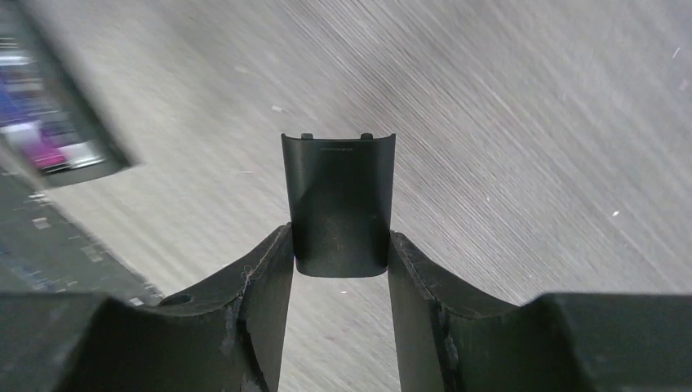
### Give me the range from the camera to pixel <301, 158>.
12.1 centimeters

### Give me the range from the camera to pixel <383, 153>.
12.2 centimeters

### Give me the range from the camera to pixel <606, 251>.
25.5 centimeters

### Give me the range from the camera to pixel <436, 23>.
22.4 centimeters

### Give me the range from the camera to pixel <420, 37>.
22.6 centimeters

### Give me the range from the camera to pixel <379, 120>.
24.0 centimeters

